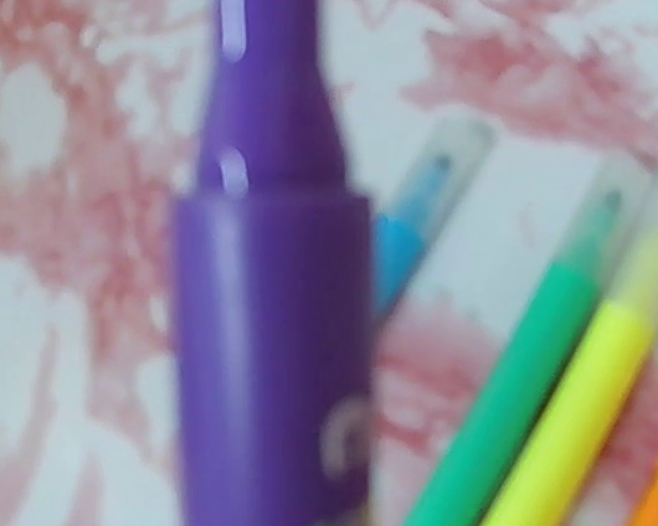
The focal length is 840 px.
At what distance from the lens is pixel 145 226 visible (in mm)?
289

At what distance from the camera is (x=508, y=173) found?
234 millimetres

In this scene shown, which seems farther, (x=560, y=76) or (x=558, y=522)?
(x=560, y=76)

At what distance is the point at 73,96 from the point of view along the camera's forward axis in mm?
350

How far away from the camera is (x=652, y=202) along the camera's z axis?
0.20m

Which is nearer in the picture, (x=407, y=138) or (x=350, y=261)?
(x=350, y=261)

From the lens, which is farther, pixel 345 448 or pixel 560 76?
pixel 560 76

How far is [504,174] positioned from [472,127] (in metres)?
0.02

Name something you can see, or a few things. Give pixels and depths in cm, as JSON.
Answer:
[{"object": "purple pen", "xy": [273, 401], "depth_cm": 5.3}]

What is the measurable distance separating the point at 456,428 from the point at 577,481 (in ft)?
0.12

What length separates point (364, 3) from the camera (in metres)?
0.29

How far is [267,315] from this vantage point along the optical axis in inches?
2.09

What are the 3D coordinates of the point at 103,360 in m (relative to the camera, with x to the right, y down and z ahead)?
(-0.075, 0.032, 0.269)

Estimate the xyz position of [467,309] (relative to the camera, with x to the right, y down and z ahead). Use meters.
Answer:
(0.037, 0.012, 0.219)

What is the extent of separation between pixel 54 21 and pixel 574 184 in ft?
0.94

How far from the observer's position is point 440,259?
0.23 meters

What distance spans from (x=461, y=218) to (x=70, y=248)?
151mm

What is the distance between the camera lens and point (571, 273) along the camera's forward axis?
7.79 inches
